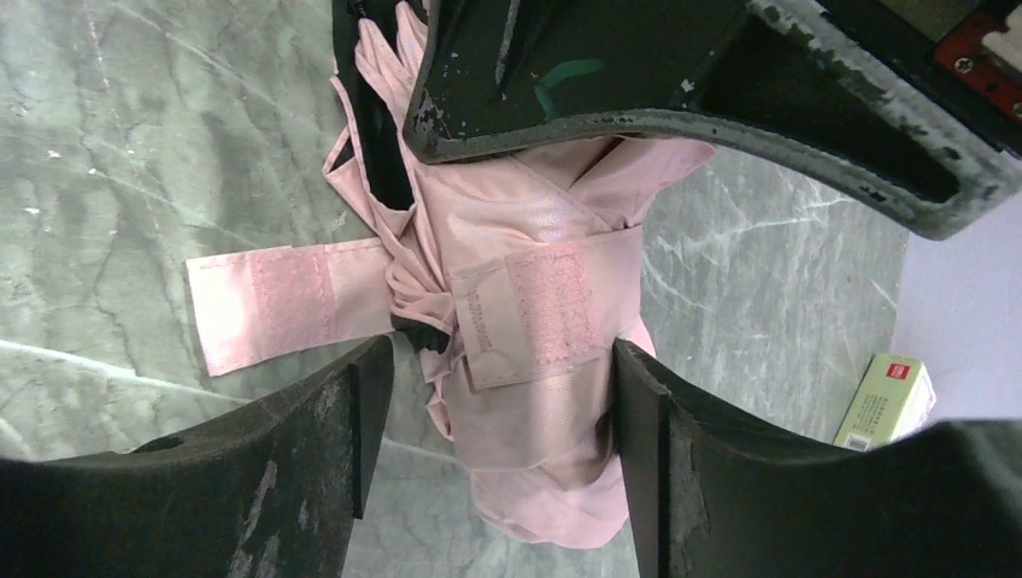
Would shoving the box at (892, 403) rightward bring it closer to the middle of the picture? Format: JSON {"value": "no"}
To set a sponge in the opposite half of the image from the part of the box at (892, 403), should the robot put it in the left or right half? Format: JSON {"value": "left"}
